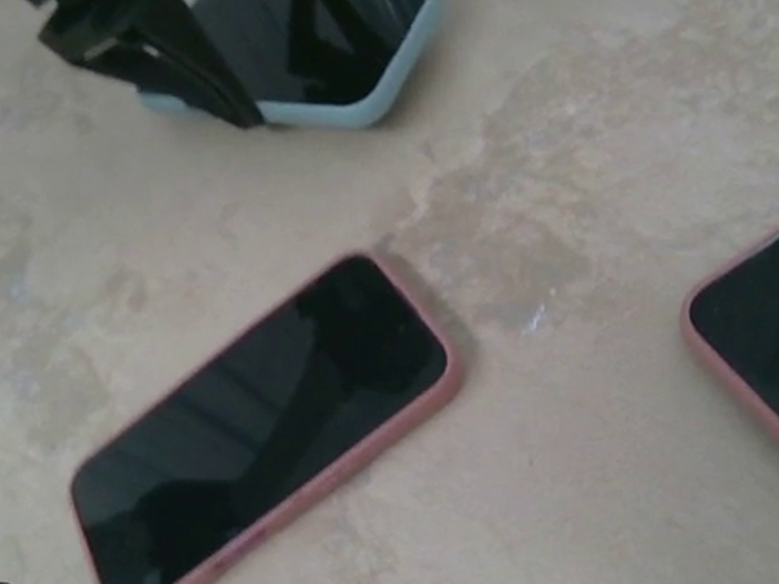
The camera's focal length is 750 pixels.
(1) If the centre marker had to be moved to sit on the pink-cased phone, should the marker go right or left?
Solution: left
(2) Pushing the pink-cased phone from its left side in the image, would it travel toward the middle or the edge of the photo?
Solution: the middle
